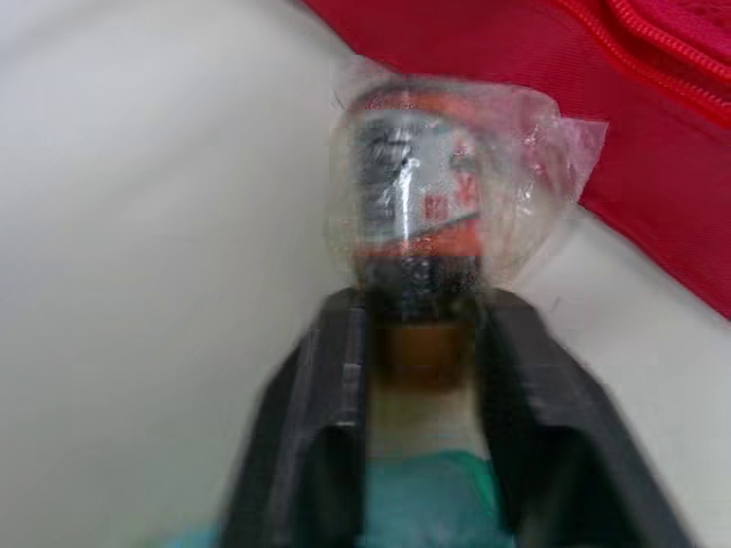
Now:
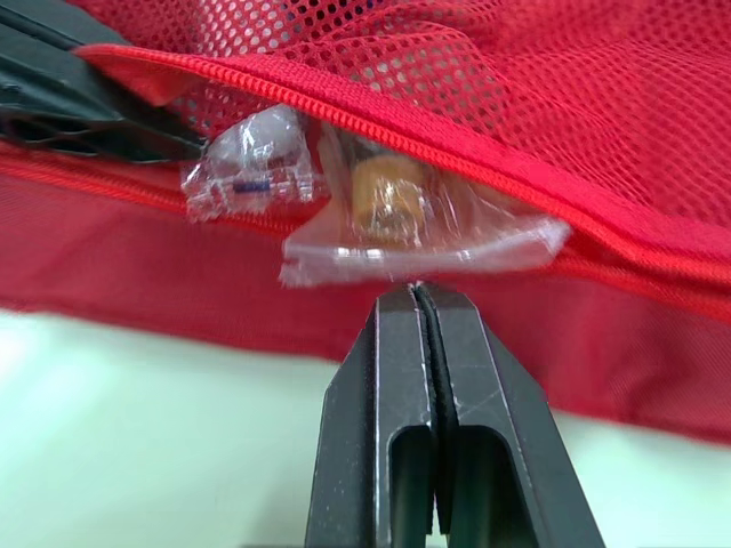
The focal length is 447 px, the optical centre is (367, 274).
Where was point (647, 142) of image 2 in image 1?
out of view
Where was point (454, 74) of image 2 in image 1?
out of view
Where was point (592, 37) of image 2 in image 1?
out of view
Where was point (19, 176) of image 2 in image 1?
out of view
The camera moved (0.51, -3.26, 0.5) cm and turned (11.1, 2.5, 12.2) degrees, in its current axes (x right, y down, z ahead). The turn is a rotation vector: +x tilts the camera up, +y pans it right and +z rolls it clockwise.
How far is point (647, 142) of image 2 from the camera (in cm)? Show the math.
In image 1: out of view, so can't triangulate
Estimated depth ≈ 11.2 cm
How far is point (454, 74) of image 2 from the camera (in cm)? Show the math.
In image 1: out of view, so can't triangulate
Estimated depth ≈ 10.2 cm
